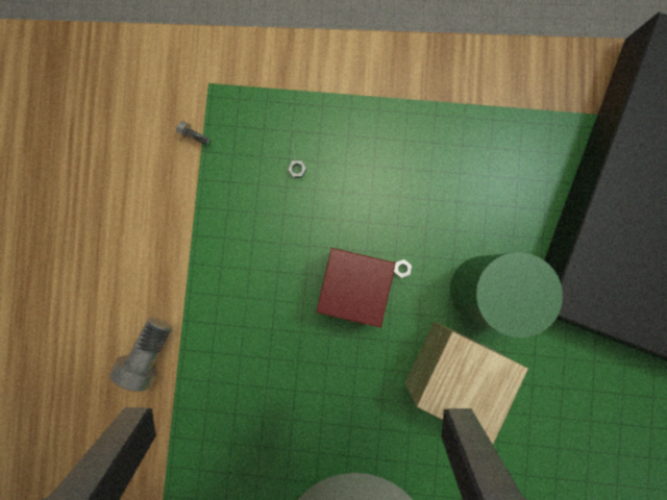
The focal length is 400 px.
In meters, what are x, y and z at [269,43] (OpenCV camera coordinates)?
(-0.042, -0.135, 0.260)

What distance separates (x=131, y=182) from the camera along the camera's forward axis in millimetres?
259

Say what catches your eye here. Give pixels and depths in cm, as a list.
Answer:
- nut [408,268]: 24.4 cm
- cylinder [508,293]: 19.8 cm
- block [355,288]: 21.4 cm
- bolt [141,357]: 23.3 cm

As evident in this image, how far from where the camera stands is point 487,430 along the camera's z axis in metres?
0.202

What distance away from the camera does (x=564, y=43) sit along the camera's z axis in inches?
10.05

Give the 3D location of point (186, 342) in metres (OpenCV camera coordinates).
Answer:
(-0.093, 0.058, 0.251)

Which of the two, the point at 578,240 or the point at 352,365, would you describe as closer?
the point at 578,240

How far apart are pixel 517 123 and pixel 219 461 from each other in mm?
282

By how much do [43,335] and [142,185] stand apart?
11.5cm

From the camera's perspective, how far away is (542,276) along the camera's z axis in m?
0.198

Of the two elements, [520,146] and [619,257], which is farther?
[520,146]

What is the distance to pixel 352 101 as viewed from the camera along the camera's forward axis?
255 mm

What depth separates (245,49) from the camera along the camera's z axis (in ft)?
0.855

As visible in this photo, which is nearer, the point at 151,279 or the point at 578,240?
the point at 578,240

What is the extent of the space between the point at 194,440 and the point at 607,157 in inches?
11.55

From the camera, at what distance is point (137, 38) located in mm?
263

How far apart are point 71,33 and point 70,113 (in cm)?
5.3

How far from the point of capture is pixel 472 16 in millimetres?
888
